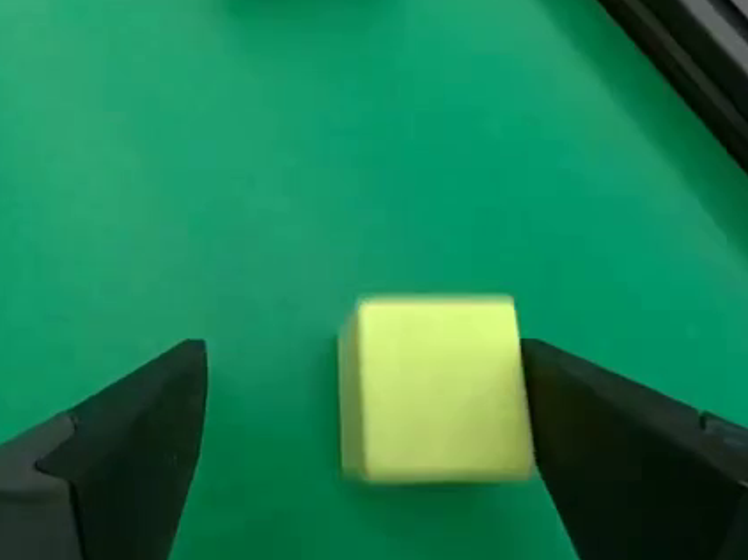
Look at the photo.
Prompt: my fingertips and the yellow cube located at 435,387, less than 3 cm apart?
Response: yes

